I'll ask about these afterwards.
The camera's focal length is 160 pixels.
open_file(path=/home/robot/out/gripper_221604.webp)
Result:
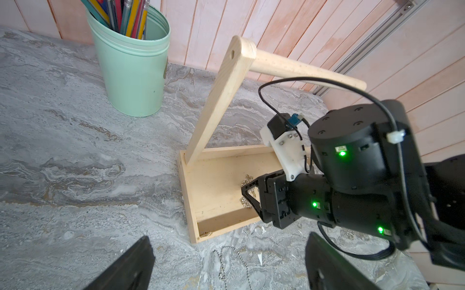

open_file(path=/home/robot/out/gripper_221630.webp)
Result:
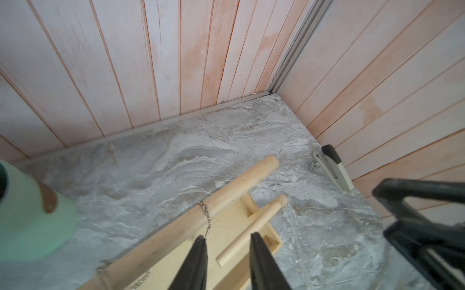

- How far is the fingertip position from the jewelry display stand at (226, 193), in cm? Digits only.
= 6.2
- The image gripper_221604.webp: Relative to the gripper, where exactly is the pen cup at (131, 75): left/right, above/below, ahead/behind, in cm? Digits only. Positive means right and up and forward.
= [-15.4, 6.8, 21.8]
